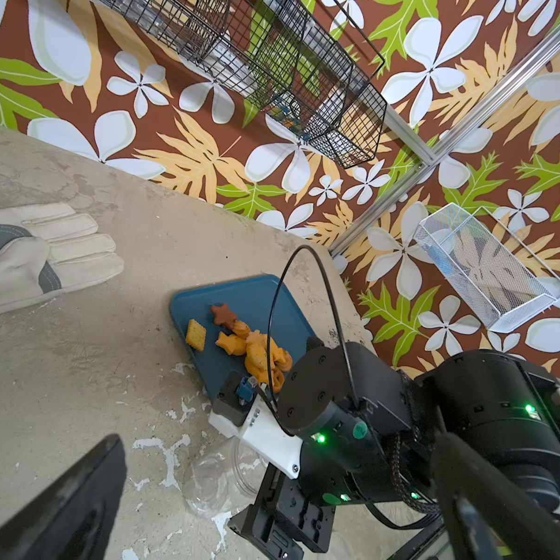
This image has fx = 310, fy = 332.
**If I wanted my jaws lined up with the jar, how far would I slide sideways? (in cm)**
left by 7.5

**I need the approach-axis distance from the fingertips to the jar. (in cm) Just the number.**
18.8

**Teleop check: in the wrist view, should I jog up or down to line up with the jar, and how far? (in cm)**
down by 31.7

